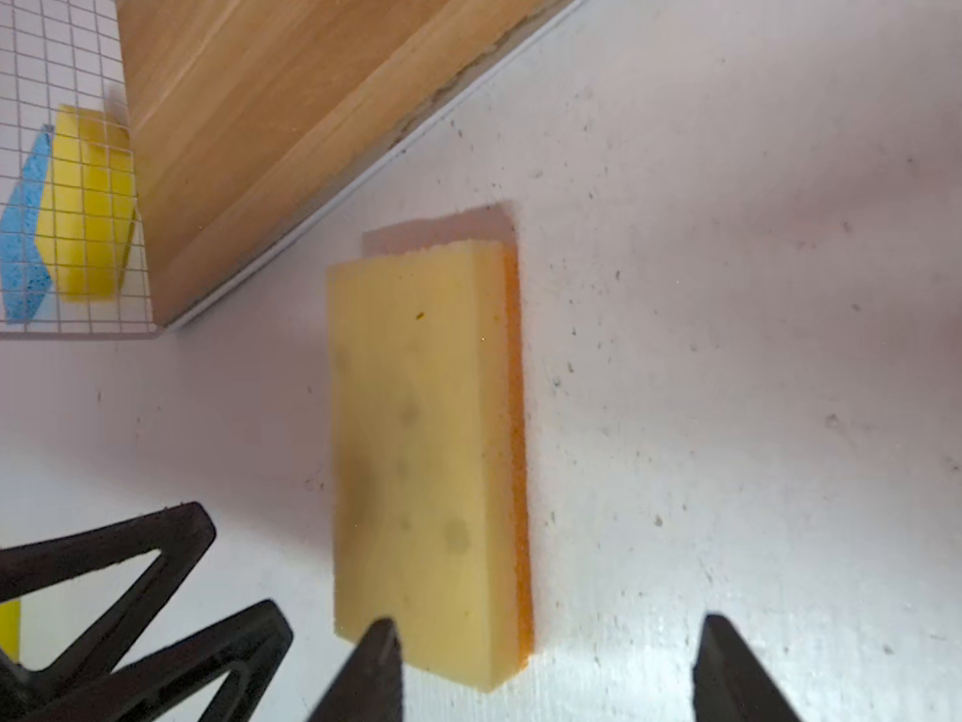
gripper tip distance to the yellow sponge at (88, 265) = 0.376 m
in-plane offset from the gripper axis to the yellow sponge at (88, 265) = left 0.247 m; down 0.073 m
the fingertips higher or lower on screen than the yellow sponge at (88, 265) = lower
